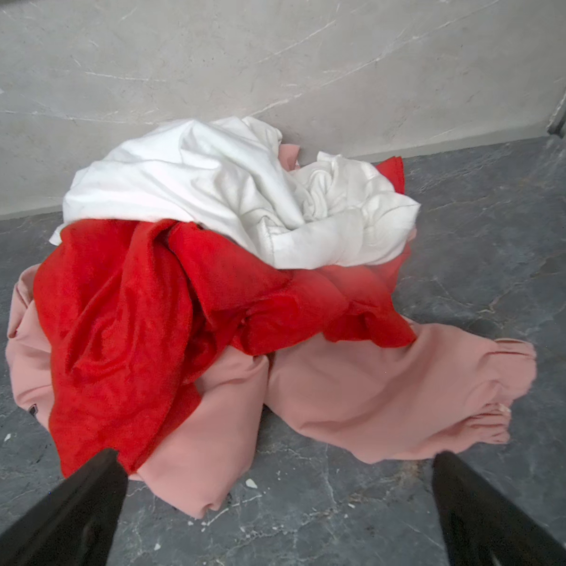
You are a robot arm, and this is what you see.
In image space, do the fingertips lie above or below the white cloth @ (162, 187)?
below
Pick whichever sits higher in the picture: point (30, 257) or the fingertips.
point (30, 257)
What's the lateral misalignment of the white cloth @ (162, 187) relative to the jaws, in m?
0.079m left
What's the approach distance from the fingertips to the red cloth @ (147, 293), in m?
0.114m
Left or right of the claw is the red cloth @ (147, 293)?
left
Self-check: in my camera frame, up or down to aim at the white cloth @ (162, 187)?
up
